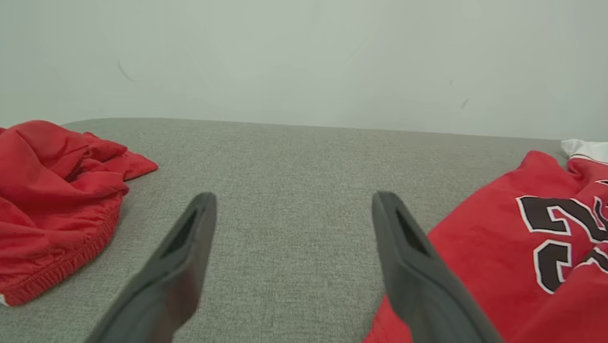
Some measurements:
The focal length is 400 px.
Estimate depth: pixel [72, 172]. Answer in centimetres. 27.1 cm.
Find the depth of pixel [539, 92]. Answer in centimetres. 64.7 cm.
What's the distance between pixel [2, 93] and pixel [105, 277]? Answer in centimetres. 57.5 cm.
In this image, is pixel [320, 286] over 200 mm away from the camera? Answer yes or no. Yes.
